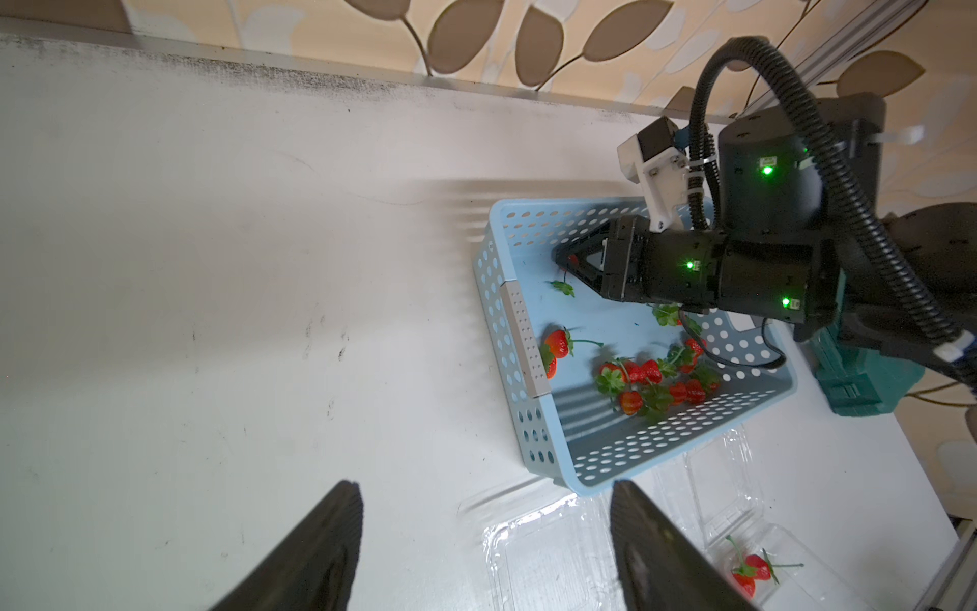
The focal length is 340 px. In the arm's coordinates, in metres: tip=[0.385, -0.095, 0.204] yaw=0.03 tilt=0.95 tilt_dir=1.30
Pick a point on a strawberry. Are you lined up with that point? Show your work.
Strawberry: pixel (629, 399)
Spot straight below the gripper: (390, 479)
Offset right in the picture: about 0.223 m
Offset up in the picture: about 0.063 m
Picture right, in the arm's axes = (cos(yaw), sin(yaw)) = (cos(0.03), sin(0.03)) = (1.000, 0.030)
Picture up, in the arm's axes = (-sin(yaw), cos(yaw)) = (-0.030, 1.000)
Move = offset right * picture right + offset up * picture up = 0.223 * (1.000, 0.030) + 0.063 * (-0.030, 1.000) = (0.221, 0.070) m
Target = tip + move = (0.385, -0.095) + (0.221, 0.070) = (0.606, -0.025) m
Distance to move = sqrt(0.221^2 + 0.070^2) = 0.232 m
Lined up (within 0.02 m)? 0.232 >= 0.02, so no
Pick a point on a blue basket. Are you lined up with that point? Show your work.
Blue basket: pixel (585, 446)
Spot straight below the gripper: (390, 479)
Offset right in the picture: about 0.170 m
Offset up in the picture: about 0.022 m
Picture right, in the arm's axes = (cos(yaw), sin(yaw)) = (cos(0.03), sin(0.03)) = (1.000, 0.030)
Picture up, in the arm's axes = (-sin(yaw), cos(yaw)) = (-0.030, 1.000)
Move = offset right * picture right + offset up * picture up = 0.170 * (1.000, 0.030) + 0.022 * (-0.030, 1.000) = (0.169, 0.027) m
Target = tip + move = (0.385, -0.095) + (0.169, 0.027) = (0.554, -0.068) m
Distance to move = sqrt(0.169^2 + 0.027^2) = 0.171 m
Lined up (within 0.02 m)? 0.171 >= 0.02, so no
